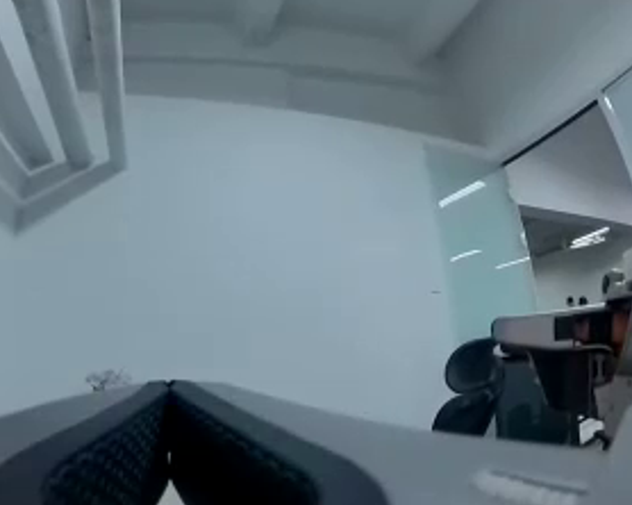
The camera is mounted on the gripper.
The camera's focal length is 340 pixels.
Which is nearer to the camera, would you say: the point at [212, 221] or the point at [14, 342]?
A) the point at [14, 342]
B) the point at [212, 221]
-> A
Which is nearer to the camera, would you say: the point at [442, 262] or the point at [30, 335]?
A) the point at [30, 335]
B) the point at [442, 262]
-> A
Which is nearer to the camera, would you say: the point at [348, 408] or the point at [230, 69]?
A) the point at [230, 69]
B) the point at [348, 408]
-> B
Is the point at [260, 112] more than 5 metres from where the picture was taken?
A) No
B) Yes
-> A
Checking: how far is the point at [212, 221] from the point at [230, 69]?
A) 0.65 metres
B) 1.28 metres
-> B
